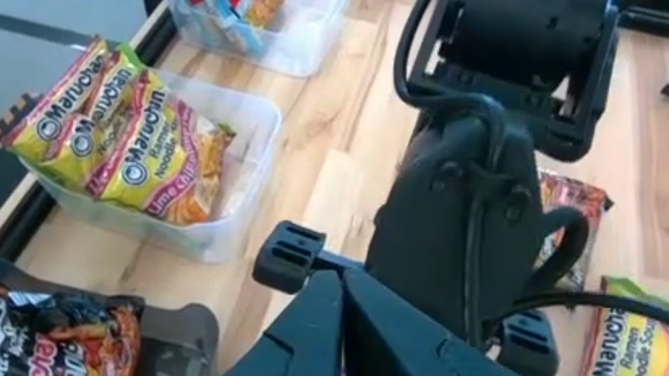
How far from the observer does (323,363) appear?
66mm

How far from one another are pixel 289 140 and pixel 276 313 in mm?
196

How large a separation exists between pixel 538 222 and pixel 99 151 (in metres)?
0.353

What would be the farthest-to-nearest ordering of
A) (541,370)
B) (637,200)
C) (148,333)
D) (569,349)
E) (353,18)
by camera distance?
(353,18)
(637,200)
(569,349)
(148,333)
(541,370)

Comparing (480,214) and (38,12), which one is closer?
(480,214)

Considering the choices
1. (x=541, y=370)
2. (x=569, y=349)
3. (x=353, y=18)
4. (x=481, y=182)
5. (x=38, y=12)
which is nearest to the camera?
(x=481, y=182)

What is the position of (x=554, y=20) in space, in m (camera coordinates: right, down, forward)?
(0.095, -0.073, 0.238)

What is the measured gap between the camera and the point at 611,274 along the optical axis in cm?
49.5

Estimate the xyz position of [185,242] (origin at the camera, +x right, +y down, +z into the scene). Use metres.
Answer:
(-0.126, 0.046, 0.433)

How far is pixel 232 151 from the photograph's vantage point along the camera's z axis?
0.523m

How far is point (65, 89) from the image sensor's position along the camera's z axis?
1.389 ft

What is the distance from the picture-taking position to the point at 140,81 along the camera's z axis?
1.461 ft

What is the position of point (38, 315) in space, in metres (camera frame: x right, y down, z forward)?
(-0.188, 0.081, 0.314)

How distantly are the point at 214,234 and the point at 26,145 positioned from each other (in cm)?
16.3

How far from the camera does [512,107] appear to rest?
240 mm

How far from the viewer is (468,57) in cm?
25.3

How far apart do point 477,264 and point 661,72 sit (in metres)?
0.612

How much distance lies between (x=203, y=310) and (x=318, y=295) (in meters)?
0.293

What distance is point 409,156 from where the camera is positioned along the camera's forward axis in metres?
0.221

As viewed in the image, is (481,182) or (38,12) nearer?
(481,182)

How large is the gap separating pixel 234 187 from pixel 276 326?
43.7 cm

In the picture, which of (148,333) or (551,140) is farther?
(148,333)

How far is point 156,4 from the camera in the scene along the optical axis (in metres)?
0.717
